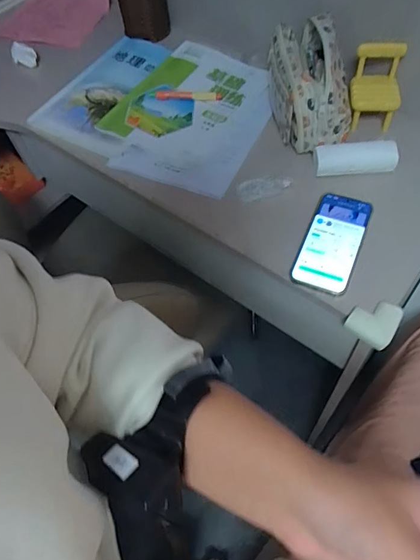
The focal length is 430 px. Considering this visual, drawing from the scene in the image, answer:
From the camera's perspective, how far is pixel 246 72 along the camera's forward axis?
0.81 metres

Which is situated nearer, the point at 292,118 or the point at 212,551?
the point at 292,118

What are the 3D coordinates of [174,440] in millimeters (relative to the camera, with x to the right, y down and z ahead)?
(-23, 104, 272)

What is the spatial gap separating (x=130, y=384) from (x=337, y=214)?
443 millimetres

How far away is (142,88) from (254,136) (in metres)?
0.24

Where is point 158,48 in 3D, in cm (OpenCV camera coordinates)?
(-10.1, -45.6, 86.3)

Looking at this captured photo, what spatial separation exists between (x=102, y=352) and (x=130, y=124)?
0.55 m

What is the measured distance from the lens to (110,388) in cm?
28.3

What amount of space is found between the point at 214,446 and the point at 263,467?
0.107 ft

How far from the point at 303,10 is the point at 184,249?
477 mm

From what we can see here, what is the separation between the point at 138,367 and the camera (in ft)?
0.93

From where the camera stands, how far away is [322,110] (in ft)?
2.04

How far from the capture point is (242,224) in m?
0.64

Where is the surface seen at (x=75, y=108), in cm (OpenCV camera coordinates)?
(-24.3, -31.0, 79.2)

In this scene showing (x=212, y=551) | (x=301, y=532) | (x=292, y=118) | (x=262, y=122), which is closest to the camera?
(x=301, y=532)

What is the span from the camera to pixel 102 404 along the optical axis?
0.28m

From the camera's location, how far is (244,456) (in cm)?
25.3

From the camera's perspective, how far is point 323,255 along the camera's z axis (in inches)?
22.75

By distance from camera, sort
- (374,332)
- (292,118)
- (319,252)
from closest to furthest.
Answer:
(374,332), (319,252), (292,118)

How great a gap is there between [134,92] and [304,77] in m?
0.33

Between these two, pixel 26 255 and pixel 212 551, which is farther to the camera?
pixel 212 551

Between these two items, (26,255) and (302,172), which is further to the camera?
(302,172)

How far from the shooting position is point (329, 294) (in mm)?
552
